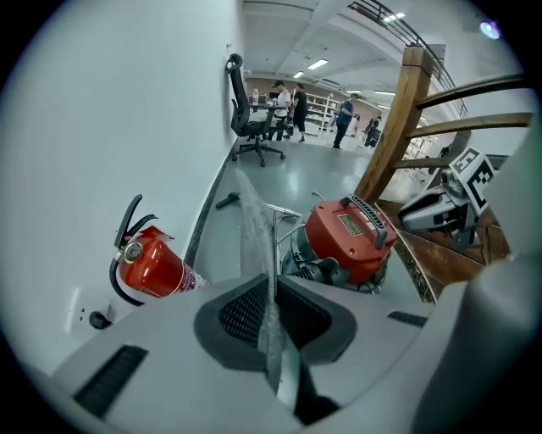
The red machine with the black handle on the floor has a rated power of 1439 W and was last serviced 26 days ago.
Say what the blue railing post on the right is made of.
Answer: The railing post is not blue; it is brown and looks like wood.
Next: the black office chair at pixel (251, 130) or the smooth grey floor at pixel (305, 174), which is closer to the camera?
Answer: black office chair
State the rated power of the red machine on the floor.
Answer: 1439 W
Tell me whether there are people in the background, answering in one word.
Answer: Yes
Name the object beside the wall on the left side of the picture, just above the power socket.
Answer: It is a fire extinguisher.
